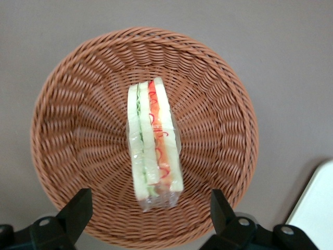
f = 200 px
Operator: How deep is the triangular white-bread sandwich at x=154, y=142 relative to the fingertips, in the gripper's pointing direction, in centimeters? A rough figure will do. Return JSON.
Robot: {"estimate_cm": 5}
